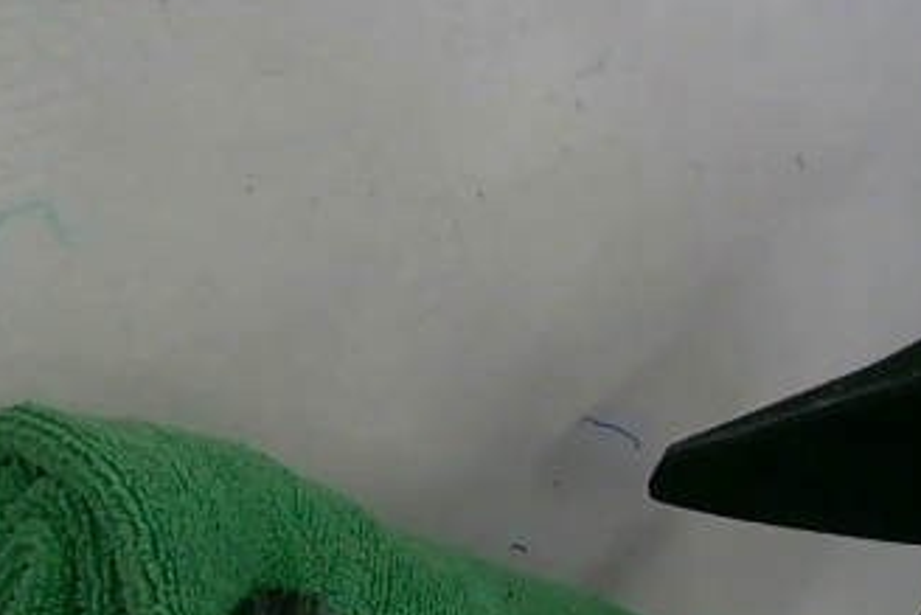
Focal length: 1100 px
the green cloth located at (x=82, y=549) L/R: left
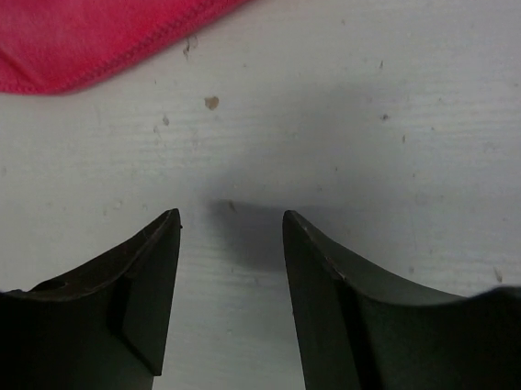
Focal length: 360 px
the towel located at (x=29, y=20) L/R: left
